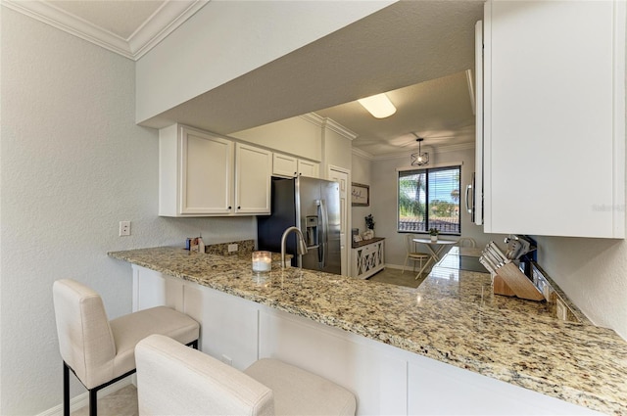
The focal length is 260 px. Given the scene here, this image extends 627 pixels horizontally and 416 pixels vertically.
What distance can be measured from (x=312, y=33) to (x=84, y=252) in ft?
6.83

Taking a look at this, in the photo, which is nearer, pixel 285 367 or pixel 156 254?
pixel 285 367

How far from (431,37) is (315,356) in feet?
4.45

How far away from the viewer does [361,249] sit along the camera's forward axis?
4703 mm

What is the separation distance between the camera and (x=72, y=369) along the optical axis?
128 cm

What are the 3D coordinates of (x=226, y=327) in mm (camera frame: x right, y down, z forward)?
(-471, 649, 1410)

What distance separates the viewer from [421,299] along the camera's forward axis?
1004mm

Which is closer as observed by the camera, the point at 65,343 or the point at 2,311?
the point at 65,343

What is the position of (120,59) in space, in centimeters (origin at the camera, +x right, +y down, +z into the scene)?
(-151, -116, 202)

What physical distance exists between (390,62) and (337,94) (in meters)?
0.40

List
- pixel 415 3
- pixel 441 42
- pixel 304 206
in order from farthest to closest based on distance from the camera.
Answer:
1. pixel 304 206
2. pixel 441 42
3. pixel 415 3

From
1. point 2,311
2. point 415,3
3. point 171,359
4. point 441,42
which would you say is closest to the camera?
point 171,359

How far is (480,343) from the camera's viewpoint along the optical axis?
683 mm

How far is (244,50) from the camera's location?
4.23ft

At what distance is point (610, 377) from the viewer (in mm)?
544

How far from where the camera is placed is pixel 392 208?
5949mm

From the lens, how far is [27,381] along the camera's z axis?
1636 millimetres

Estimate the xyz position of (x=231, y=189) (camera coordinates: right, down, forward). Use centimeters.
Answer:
(-80, -18, 252)

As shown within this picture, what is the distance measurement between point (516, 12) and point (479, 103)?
270 millimetres

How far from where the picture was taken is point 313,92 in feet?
4.91

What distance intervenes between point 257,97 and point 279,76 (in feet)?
0.98

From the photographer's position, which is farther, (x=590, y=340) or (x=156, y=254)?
(x=156, y=254)

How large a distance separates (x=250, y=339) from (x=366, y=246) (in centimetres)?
386
